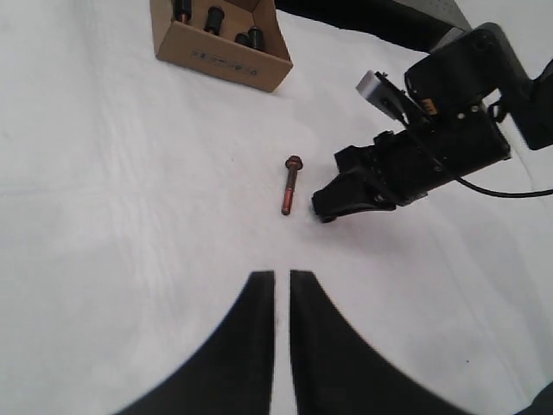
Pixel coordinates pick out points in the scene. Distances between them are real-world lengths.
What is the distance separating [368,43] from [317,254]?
0.45m

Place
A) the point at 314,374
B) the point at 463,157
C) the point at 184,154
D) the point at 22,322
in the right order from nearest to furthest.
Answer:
the point at 314,374 → the point at 22,322 → the point at 463,157 → the point at 184,154

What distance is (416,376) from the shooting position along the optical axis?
16.58 inches

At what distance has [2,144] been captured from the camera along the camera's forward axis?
0.32m

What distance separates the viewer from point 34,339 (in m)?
0.27

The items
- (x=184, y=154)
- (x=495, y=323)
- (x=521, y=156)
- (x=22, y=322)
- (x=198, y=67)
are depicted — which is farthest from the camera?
(x=521, y=156)

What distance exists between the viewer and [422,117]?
34.6cm

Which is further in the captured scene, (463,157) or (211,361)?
(463,157)

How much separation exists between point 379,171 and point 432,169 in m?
0.04

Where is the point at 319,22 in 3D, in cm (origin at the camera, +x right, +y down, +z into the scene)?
(6.7, -26.7, 68.4)

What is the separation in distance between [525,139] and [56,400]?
1.187 ft

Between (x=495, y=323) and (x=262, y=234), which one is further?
(x=495, y=323)

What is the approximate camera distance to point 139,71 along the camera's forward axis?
16.88 inches

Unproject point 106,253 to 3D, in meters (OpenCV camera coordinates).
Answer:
(-0.128, 0.048, 0.322)

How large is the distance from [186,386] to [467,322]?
0.51 m

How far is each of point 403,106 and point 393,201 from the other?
0.09m

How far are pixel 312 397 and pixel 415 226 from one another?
0.51 m

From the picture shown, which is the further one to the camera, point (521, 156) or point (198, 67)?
point (521, 156)

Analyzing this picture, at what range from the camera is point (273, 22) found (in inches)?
21.51

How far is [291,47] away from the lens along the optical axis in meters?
0.60

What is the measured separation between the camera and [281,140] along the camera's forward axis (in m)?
0.49

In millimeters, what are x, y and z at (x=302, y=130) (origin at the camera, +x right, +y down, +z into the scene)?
(31, -73, 522)

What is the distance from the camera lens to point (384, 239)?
0.50 m
